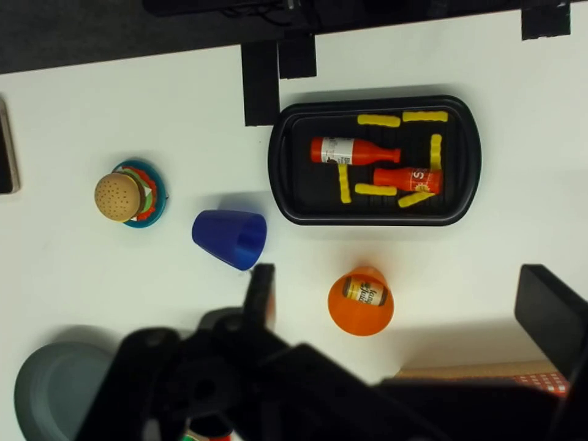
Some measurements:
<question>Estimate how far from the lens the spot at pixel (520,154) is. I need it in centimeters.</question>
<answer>52.5 centimeters</answer>
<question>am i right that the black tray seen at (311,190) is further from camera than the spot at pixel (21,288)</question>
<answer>no</answer>
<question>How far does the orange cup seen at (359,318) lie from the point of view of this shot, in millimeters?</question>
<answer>547 millimeters</answer>
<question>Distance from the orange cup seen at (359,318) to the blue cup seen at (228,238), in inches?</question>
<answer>7.5 inches</answer>
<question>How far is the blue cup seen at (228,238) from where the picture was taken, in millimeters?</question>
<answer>569 millimeters</answer>
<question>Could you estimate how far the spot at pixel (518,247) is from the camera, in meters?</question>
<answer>0.545 meters</answer>
